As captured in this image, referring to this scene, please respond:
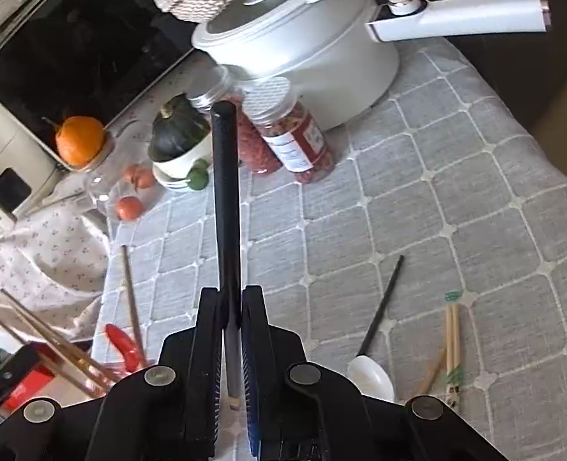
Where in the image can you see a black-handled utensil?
(226,196)

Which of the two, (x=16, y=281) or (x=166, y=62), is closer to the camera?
(x=166, y=62)

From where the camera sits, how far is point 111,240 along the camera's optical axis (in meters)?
0.65

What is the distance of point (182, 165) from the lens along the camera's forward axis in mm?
509

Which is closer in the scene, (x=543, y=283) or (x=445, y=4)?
(x=543, y=283)

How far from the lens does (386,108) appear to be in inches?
17.97

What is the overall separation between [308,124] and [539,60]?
19.76 inches

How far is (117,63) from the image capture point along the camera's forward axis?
0.57 m

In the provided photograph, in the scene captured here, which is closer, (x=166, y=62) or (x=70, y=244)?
(x=166, y=62)

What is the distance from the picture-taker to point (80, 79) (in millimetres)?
549

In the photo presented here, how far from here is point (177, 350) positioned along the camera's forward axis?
9.5 cm

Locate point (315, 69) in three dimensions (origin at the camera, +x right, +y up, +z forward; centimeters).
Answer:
(3.8, 17.4, 40.4)

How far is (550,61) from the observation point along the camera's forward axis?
1.874 ft

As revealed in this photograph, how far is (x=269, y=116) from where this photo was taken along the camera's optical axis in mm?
383

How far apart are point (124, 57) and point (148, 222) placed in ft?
0.92

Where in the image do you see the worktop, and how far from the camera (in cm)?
(518, 260), 28.0 cm

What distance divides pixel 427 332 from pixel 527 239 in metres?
0.11

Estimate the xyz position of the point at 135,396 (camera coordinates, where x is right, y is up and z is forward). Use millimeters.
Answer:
(-30, -35, 73)

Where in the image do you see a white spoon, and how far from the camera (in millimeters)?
[371,372], 288 millimeters

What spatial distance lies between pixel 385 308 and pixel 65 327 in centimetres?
72.2
